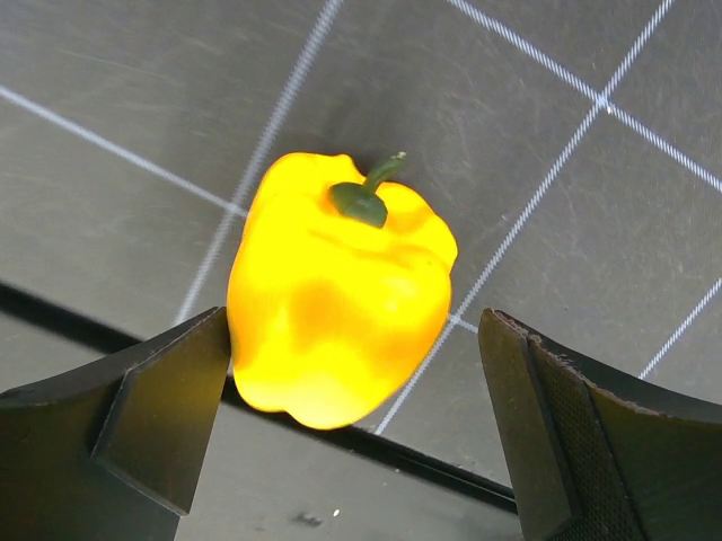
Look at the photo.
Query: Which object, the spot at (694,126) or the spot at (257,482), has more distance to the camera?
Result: spot at (257,482)
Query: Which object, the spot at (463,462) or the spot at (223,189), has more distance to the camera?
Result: spot at (463,462)
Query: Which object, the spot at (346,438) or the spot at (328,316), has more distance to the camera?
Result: spot at (346,438)
